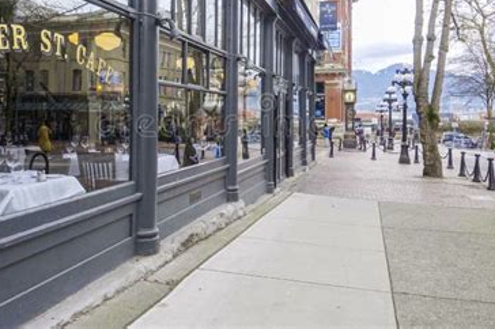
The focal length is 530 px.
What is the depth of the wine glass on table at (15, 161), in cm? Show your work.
Opposite edges: (15, 146), (15, 173)
True span ≈ 29.9 cm
Apparent span = 173 - 146 = 27 px
Distance = focal length × true span / apparent span = 530 × 29.9 / 27 = 586.9 cm
